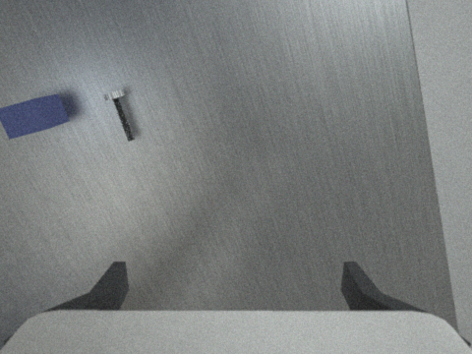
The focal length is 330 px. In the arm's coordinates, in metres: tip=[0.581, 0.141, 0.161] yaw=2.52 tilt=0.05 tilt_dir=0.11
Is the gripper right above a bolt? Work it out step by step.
Bolt: at (120, 112)
Going straight down, the gripper lands at: (240, 166)
Error right in the picture ≈ -0.089 m
Error up in the picture ≈ 0.044 m
Picture right, in the arm's axes = (cos(yaw), sin(yaw)) = (cos(2.52), sin(2.52)) = (-0.813, 0.582)
Picture up, in the arm's axes = (-sin(yaw), cos(yaw)) = (-0.582, -0.813)
Move = error right × picture right + error up × picture up = -0.089 × (-0.813, 0.582) + 0.044 × (-0.582, -0.813) = (0.047, -0.088) m
New position = tip + move = (0.581, 0.141) + (0.047, -0.088) = (0.628, 0.053) m
Distance to move = √(0.047² + (-0.088)²) = 0.100 m
Lined up (within 0.02 m)? 0.100 ≥ 0.02, so no
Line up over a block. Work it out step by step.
Block: at (32, 116)
Going straight down, the gripper lands at: (240, 166)
Error right in the picture ≈ -0.143 m
Error up in the picture ≈ 0.045 m
Picture right, in the arm's axes = (cos(yaw), sin(yaw)) = (cos(2.52), sin(2.52)) = (-0.813, 0.582)
Picture up, in the arm's axes = (-sin(yaw), cos(yaw)) = (-0.582, -0.813)
Move = error right × picture right + error up × picture up = -0.143 × (-0.813, 0.582) + 0.045 × (-0.582, -0.813) = (0.090, -0.120) m
New position = tip + move = (0.581, 0.141) + (0.090, -0.120) = (0.671, 0.021) m
Distance to move = √(0.090² + (-0.120)²) = 0.150 m
Already lined up (within 0.02 m)? 0.150 ≥ 0.02, so no
